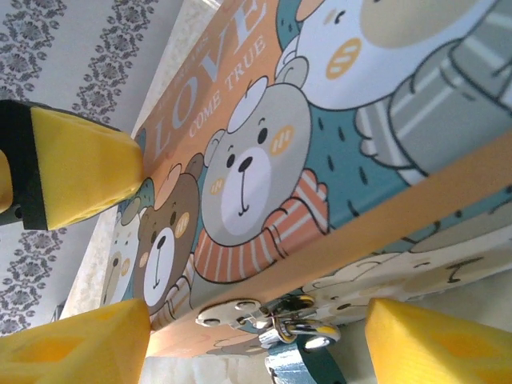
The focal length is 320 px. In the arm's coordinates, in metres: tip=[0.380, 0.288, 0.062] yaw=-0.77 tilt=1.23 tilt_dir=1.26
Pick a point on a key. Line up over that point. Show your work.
Key: at (312, 370)
Where the gripper would land: (258, 314)
Gap right in the picture ≈ -0.009 m, after correcting for the viewing angle (in raw pixels, the point is right of the landing spot)
Gap up in the picture ≈ -0.014 m
Picture right, in the arm's axes = (cos(yaw), sin(yaw)) = (cos(-0.77), sin(-0.77)) = (0.718, -0.696)
Picture up, in the arm's axes = (-sin(yaw), cos(yaw)) = (0.696, 0.718)
Move = gap right · picture right + gap up · picture up = -0.009 · (0.718, -0.696) + (-0.014) · (0.696, 0.718) = (-0.016, -0.004) m
Goal = tip + move = (0.380, 0.288) + (-0.016, -0.004) = (0.364, 0.284) m
Length of the move = √((-0.016)² + (-0.004)²) = 0.016 m
Lined up to begin with (within 0.02 m)? 0.016 < 0.02, so yes
